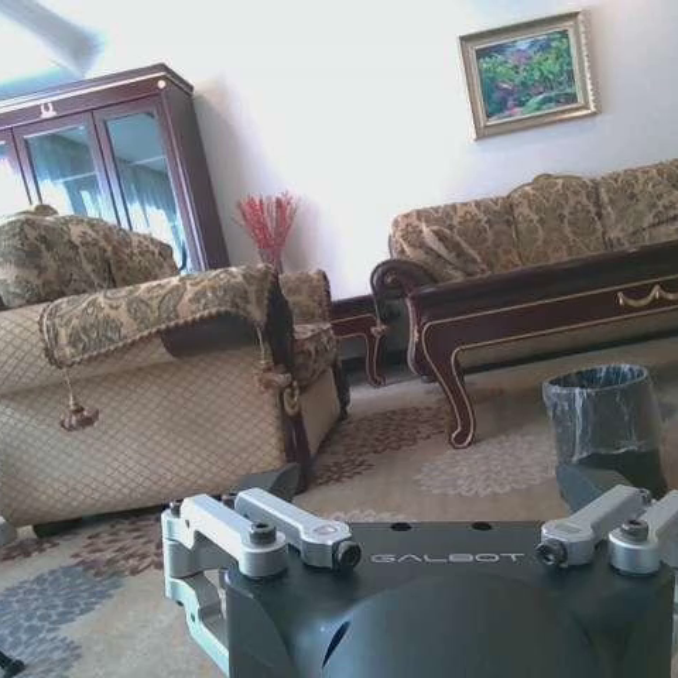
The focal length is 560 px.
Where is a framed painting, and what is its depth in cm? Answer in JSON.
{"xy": [526, 69], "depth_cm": 353.9}
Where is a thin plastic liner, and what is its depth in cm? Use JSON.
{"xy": [603, 410], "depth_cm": 111.4}
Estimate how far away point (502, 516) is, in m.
1.220
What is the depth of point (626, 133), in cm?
356.0
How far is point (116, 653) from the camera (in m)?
0.973
